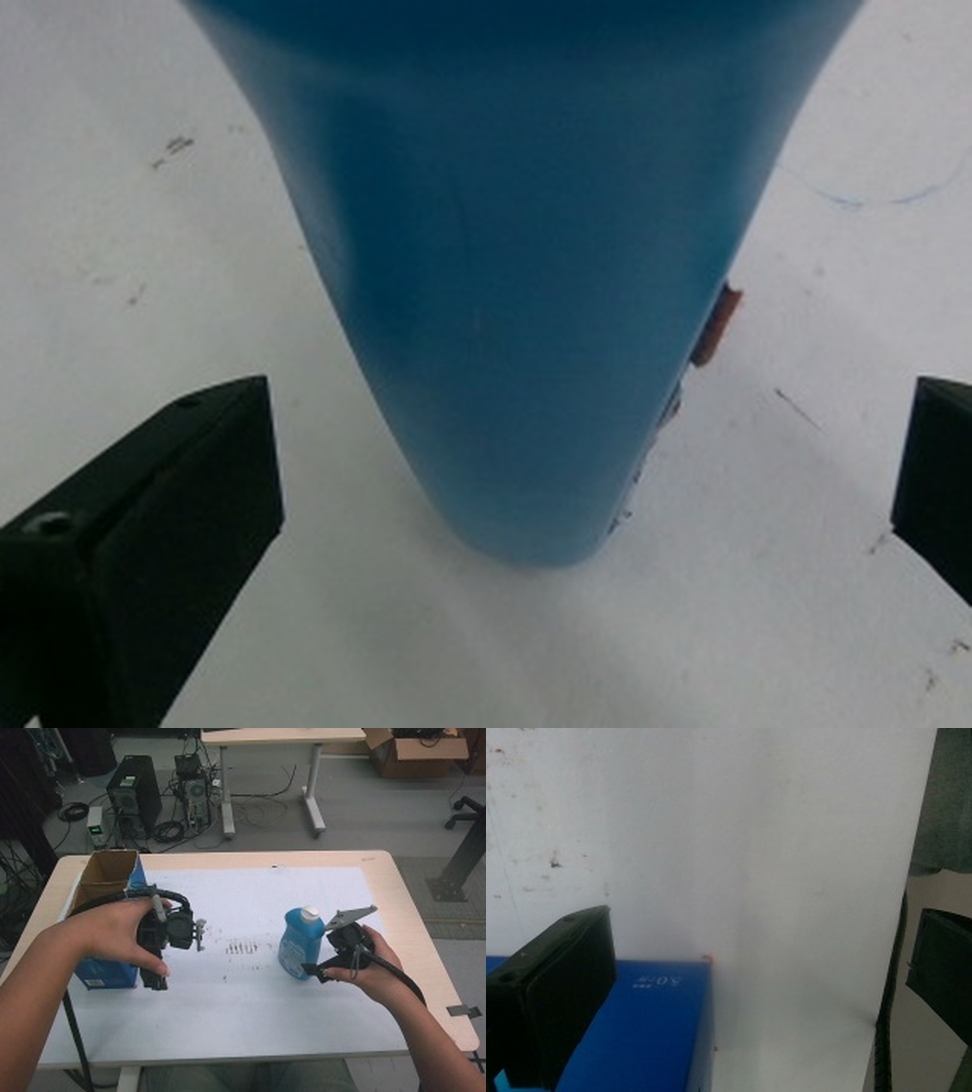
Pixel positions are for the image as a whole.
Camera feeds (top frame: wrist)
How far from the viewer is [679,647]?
0.154m

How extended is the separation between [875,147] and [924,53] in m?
0.050

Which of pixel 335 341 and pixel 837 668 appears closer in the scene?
pixel 837 668

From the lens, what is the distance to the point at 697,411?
0.177 m

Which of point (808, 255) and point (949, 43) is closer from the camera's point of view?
point (808, 255)

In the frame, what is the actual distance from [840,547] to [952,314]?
80 millimetres

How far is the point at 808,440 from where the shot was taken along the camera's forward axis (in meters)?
0.171

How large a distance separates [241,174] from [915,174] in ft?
0.721

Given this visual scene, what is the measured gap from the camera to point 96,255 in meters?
0.213

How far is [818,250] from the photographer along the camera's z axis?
19.5 centimetres

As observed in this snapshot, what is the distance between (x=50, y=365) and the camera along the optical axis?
0.198 m

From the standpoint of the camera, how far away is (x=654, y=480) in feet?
0.560

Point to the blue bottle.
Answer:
[536,274]

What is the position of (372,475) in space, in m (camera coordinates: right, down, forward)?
(-0.030, 0.029, 0.177)

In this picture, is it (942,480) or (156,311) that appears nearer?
(942,480)

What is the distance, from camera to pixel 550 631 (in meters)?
0.158

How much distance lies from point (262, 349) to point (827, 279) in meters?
0.167

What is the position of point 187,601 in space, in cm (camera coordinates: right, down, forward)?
(-3.2, 2.6, 7.4)
